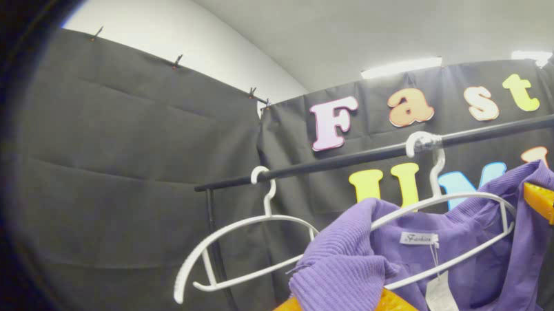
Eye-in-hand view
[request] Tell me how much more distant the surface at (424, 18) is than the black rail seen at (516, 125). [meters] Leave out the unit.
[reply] 1.41
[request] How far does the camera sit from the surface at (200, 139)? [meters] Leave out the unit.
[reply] 1.15
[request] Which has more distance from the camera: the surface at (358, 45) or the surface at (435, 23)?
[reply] surface at (358, 45)
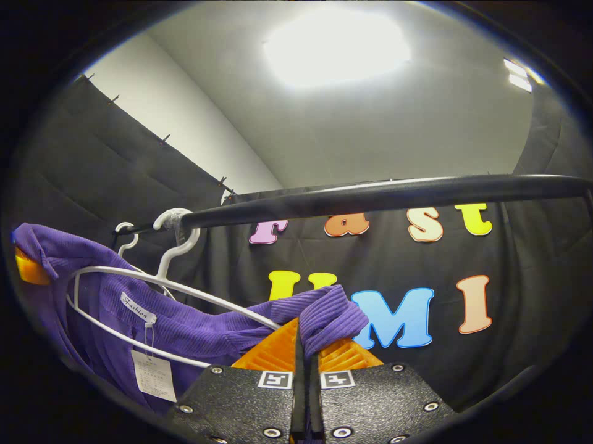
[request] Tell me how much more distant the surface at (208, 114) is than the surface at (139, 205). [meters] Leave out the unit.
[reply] 0.86
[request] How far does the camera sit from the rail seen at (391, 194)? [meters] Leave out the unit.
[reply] 0.09
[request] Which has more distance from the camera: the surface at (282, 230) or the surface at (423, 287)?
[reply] surface at (282, 230)
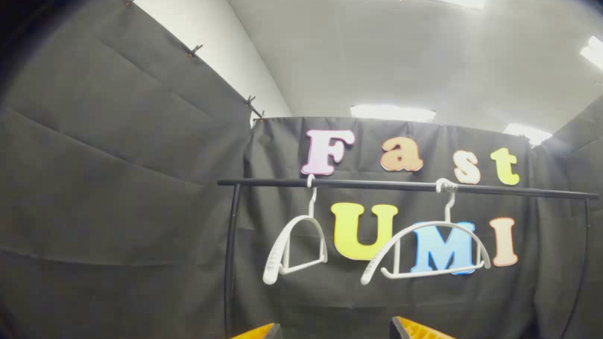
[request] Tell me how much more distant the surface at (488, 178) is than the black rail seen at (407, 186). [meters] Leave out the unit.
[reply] 0.57
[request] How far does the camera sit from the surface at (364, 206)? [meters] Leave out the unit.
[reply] 1.11
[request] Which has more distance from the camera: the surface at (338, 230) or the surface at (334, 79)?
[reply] surface at (334, 79)
